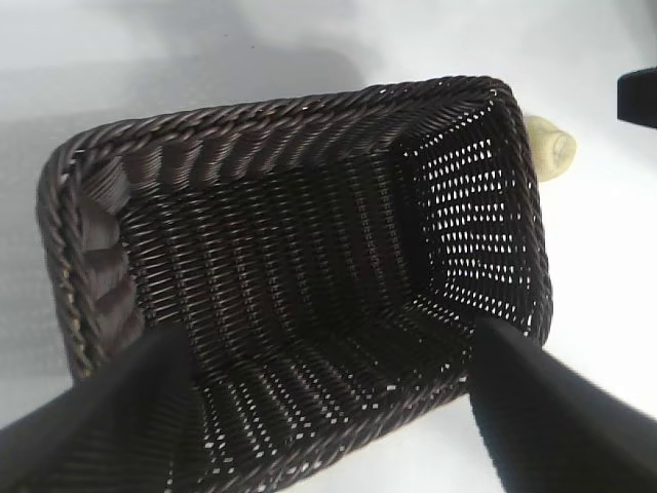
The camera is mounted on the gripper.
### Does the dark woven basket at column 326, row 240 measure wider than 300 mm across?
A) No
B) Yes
A

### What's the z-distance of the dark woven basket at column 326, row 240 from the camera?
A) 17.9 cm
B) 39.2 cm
B

